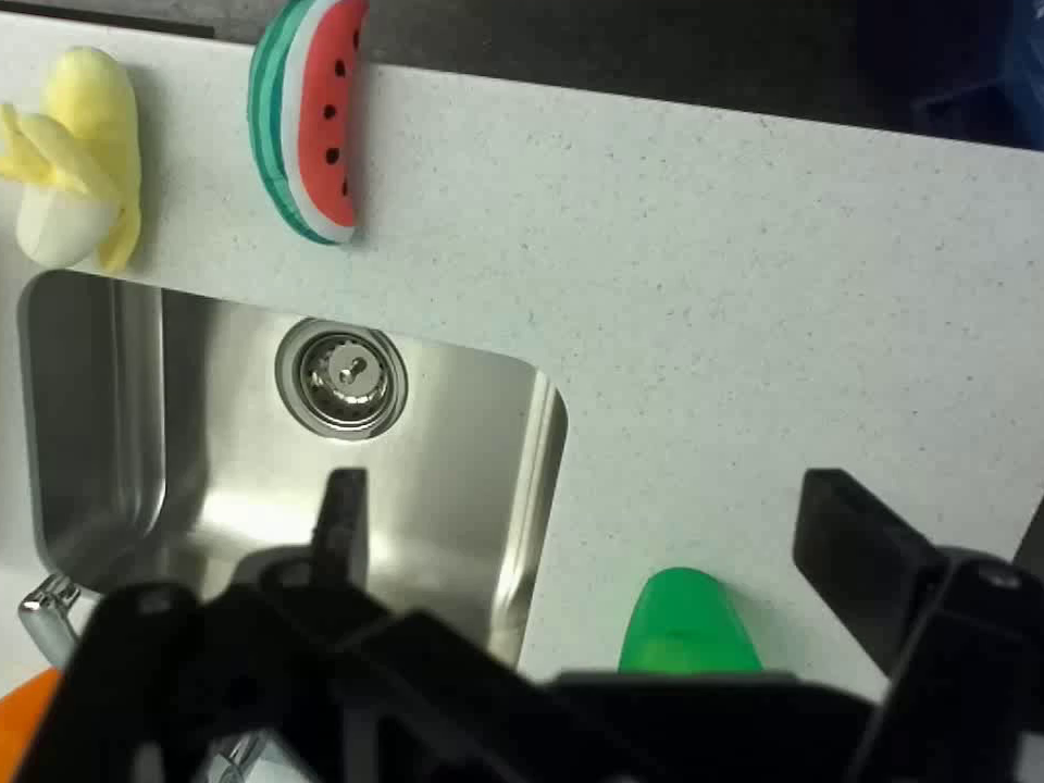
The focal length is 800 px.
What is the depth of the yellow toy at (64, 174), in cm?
43.2
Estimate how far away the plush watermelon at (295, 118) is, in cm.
41.2
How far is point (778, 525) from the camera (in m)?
0.465
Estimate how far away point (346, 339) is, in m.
0.659
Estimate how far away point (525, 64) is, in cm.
118.1
